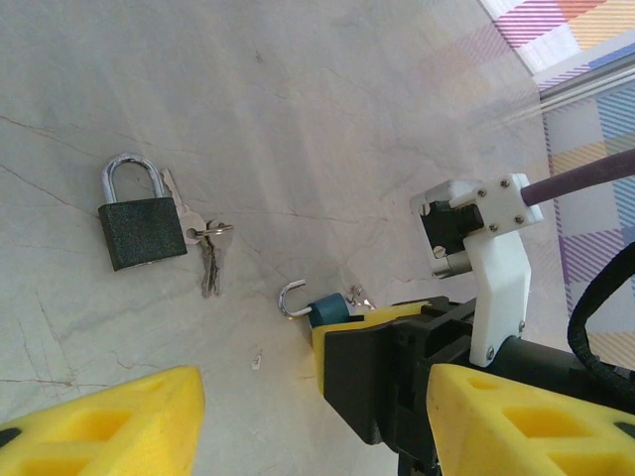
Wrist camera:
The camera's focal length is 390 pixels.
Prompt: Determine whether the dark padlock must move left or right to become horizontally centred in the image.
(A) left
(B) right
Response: B

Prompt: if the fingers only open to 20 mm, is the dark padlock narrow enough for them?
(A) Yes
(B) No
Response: B

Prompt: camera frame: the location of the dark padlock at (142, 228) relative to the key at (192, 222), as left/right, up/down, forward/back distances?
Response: Left by 14 mm, then down by 4 mm, then back by 26 mm

